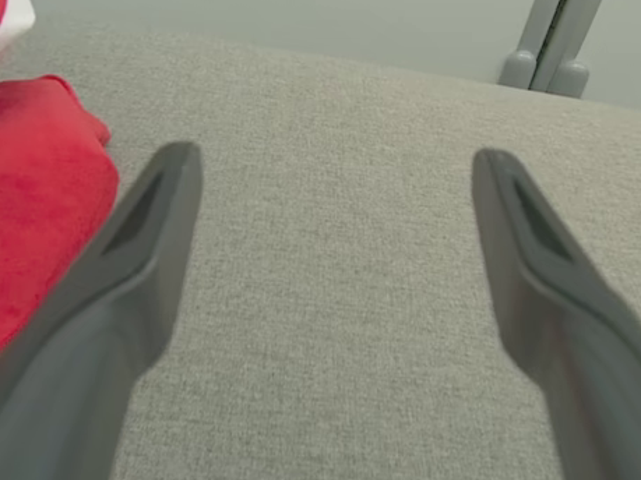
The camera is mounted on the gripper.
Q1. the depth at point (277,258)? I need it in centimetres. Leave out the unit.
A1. 29.6

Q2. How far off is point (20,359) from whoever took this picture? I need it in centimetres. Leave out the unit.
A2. 7.2

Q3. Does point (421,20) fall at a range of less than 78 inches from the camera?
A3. Yes.

